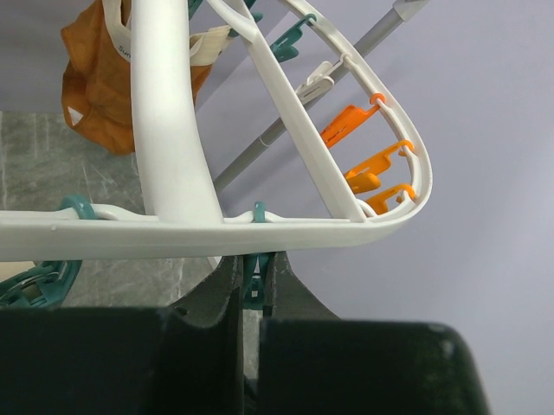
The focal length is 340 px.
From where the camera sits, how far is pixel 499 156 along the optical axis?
1.653ft

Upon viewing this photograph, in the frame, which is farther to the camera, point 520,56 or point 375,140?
point 375,140

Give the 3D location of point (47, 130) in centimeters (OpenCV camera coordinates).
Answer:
(-38.1, -13.1, 55.9)

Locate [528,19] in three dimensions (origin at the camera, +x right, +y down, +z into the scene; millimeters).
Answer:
(350, -264, 466)

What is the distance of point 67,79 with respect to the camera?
1.466ft

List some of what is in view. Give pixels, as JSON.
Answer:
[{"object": "teal peg", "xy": [253, 286]}]

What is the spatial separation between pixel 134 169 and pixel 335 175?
0.560 meters

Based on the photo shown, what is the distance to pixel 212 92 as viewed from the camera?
2.570ft

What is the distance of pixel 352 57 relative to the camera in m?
0.319

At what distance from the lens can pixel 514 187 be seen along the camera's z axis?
499mm

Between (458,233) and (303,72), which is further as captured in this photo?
(303,72)

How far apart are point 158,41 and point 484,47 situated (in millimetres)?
523

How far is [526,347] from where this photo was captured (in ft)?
1.708

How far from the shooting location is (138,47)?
0.150m

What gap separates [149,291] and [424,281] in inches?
18.65

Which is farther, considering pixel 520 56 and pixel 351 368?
pixel 520 56

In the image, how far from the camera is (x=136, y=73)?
0.145 meters

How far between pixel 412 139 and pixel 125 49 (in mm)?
282
